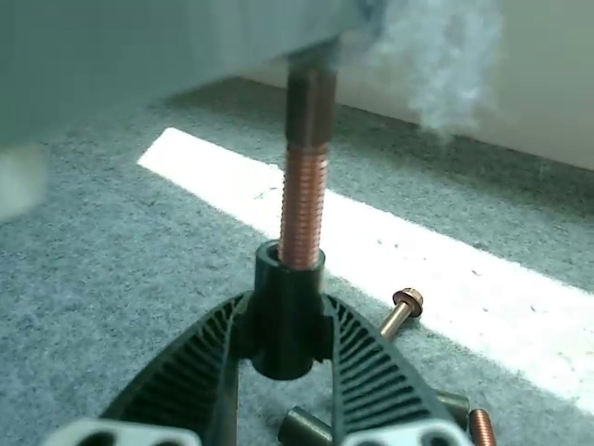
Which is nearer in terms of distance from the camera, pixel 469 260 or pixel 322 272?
pixel 322 272

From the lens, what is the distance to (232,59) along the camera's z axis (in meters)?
0.060

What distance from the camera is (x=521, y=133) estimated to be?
0.432 m

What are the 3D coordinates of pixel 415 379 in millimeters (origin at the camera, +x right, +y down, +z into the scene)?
(23, 33, 88)

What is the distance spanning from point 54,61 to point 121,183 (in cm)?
38.8

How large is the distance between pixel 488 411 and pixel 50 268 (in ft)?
1.000

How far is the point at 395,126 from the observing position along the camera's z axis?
0.495 meters

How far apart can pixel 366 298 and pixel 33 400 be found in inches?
7.90

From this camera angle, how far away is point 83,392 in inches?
9.06

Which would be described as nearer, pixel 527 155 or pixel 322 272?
pixel 322 272

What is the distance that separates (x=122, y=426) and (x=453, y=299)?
0.804 feet

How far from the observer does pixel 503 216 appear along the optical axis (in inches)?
13.85

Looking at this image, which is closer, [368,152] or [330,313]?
[330,313]

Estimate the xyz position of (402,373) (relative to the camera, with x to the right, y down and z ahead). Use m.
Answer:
(0.020, 0.032, 0.090)

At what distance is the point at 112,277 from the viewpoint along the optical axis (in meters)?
0.301

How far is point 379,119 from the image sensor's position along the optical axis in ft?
1.686

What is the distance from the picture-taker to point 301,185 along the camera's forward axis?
0.101 metres

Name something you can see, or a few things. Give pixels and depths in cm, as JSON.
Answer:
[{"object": "sleeve", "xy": [279, 289], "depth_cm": 10.9}]
